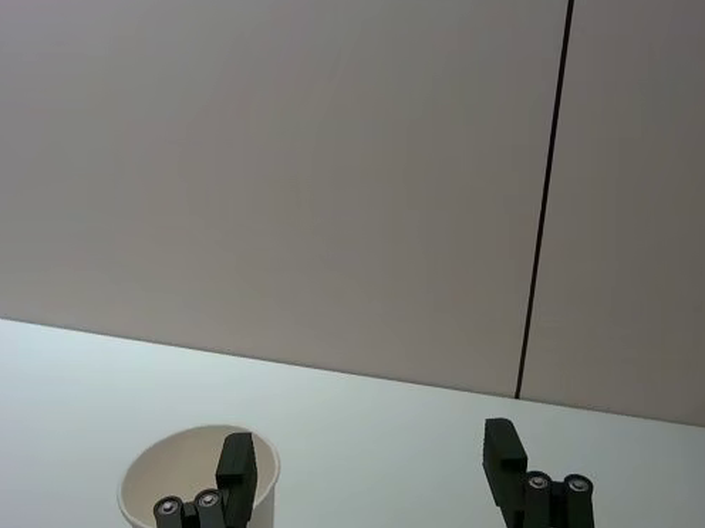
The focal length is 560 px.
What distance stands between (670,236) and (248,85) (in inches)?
15.48

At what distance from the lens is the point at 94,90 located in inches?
22.29

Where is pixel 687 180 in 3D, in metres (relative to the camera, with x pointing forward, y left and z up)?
(0.441, -0.266, 0.066)

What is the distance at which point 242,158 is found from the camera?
0.55m

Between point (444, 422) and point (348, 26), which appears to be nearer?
point (348, 26)

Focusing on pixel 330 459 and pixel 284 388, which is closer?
pixel 330 459

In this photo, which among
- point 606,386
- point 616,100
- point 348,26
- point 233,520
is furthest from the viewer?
point 606,386

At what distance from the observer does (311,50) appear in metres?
0.50

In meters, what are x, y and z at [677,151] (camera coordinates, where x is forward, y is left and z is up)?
(0.435, -0.254, 0.088)

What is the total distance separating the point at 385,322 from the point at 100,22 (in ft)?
1.32

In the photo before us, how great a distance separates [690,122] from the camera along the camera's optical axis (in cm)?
42.5

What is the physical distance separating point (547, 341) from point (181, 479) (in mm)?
353

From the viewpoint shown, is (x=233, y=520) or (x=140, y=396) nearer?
(x=233, y=520)

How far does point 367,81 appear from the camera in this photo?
1.615 feet

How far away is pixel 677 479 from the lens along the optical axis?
1.549 feet

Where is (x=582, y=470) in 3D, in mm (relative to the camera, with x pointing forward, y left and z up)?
(482, -201, -181)

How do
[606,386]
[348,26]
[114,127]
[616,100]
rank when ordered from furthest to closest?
[114,127], [606,386], [348,26], [616,100]

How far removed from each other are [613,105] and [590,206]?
83mm

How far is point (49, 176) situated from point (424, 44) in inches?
17.04

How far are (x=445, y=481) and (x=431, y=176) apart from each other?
0.879ft

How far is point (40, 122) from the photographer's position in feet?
1.96

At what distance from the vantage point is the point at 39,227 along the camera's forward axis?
2.143 feet

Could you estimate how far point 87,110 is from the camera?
1.893 ft
